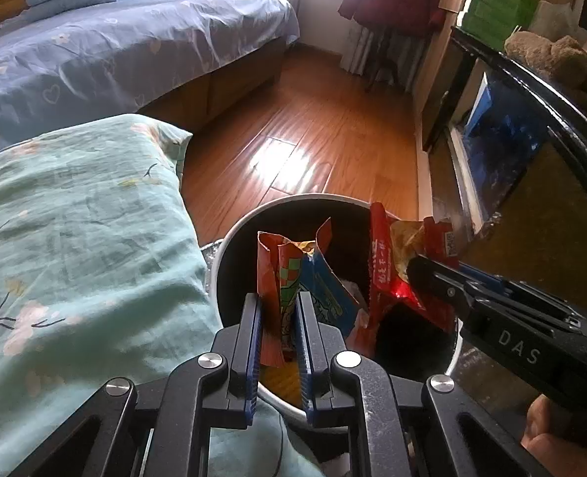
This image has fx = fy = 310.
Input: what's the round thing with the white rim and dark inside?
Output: It looks like a trash bin.
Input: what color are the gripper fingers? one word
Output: Black
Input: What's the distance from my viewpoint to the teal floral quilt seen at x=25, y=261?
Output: 15.0 centimeters.
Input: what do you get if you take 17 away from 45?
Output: 45 minus 17 is 28.
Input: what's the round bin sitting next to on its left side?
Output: It's next to a bed with a pale teal floral cover.
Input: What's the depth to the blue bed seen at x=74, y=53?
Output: 38.2 centimeters.
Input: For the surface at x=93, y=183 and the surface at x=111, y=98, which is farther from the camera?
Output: The surface at x=111, y=98.
